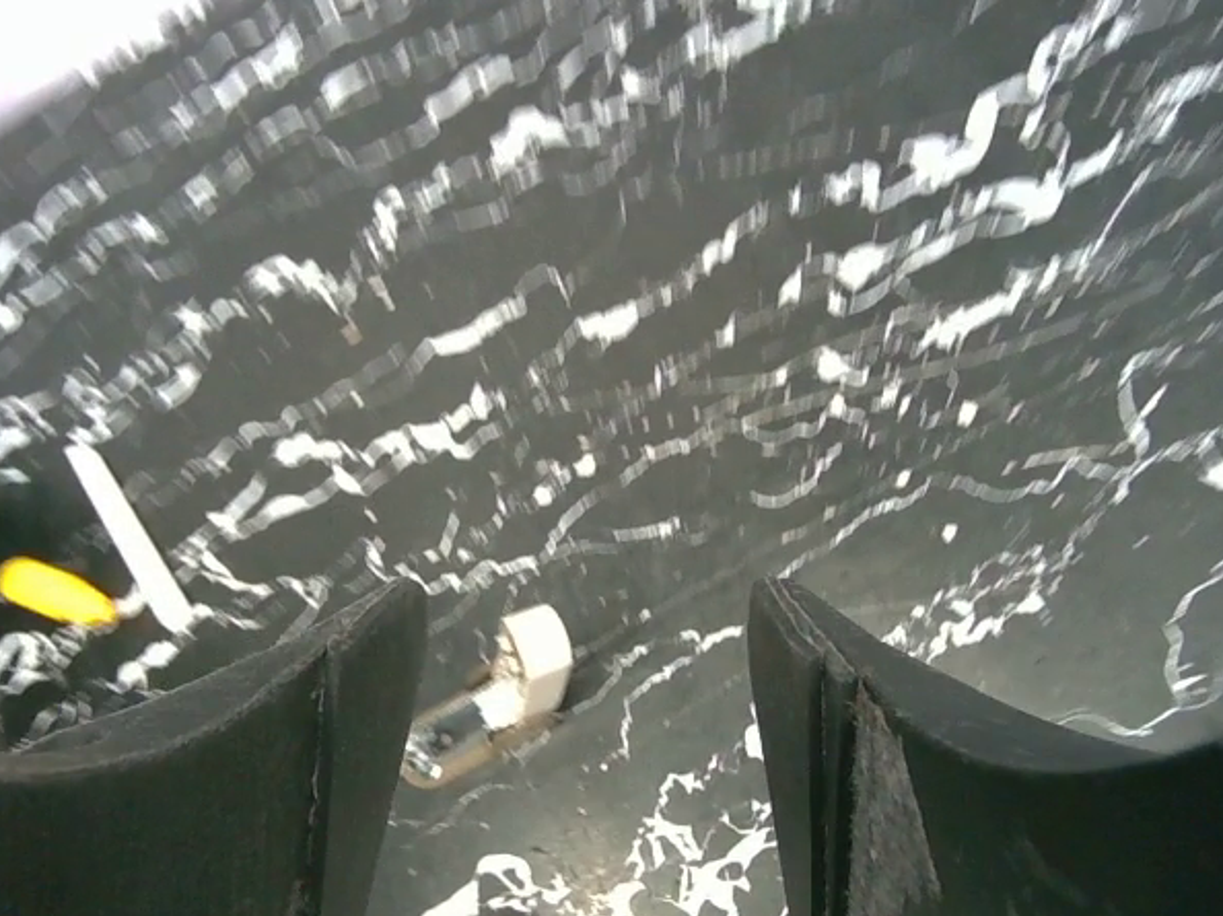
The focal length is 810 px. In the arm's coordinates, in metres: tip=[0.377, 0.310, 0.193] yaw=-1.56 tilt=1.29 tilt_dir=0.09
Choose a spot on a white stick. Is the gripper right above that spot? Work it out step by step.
White stick: pixel (151, 575)
Going straight down, the gripper lands at: (713, 715)
Gap right in the image ≈ -0.260 m
Gap up in the image ≈ 0.072 m
Image right, in the arm's axes = (cos(yaw), sin(yaw)) = (cos(-1.56), sin(-1.56)) = (0.011, -1.000)
Image up, in the arm's axes = (-sin(yaw), cos(yaw)) = (1.000, 0.011)
Move = gap right × image right + gap up × image up = -0.260 × (0.011, -1.000) + 0.072 × (1.000, 0.011) = (0.069, 0.261) m
New position = tip + move = (0.377, 0.310) + (0.069, 0.261) = (0.446, 0.571) m
Length of the move = √(0.069² + 0.261²) = 0.270 m
Lined up (within 0.02 m)? 0.270 ≥ 0.02, so no
